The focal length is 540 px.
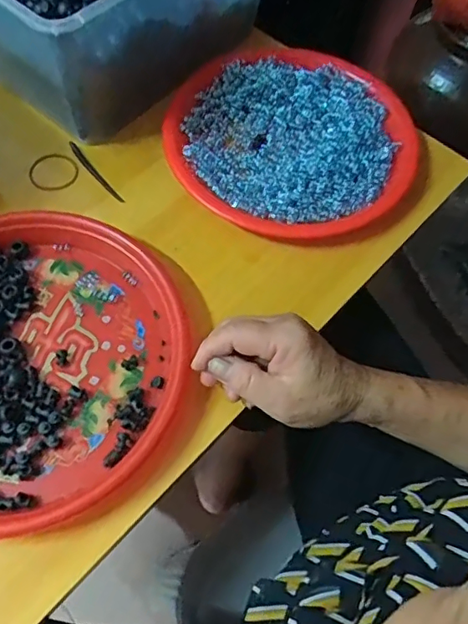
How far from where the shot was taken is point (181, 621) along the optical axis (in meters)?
0.517

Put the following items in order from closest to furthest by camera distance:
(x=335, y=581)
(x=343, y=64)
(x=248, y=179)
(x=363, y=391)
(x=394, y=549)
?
1. (x=394, y=549)
2. (x=335, y=581)
3. (x=363, y=391)
4. (x=248, y=179)
5. (x=343, y=64)

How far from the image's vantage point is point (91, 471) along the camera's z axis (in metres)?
0.370

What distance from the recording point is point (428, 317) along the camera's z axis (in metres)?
1.018

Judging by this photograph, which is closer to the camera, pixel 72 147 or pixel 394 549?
pixel 394 549

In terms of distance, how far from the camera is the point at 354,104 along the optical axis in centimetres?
52.0

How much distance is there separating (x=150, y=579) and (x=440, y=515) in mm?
654

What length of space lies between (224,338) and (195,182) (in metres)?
0.170

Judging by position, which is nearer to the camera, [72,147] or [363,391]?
[363,391]

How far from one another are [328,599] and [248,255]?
257 millimetres

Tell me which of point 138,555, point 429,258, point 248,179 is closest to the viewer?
point 248,179

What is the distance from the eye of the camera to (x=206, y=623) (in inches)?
20.37

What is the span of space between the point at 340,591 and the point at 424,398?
0.137 m

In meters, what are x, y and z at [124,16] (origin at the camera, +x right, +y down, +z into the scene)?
(-0.089, -0.241, 0.431)

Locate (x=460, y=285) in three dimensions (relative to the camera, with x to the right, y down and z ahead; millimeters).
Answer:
(420, -49, 1011)

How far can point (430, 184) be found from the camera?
506 mm

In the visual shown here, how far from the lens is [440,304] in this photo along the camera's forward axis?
3.360 ft

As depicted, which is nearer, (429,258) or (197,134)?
(197,134)

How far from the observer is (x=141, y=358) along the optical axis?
408 mm

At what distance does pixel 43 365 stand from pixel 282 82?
0.346m

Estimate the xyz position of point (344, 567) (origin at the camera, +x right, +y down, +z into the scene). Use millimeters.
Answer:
(65, 150, 326)

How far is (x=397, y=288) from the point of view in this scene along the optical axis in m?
1.009

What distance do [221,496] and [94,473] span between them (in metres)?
0.451
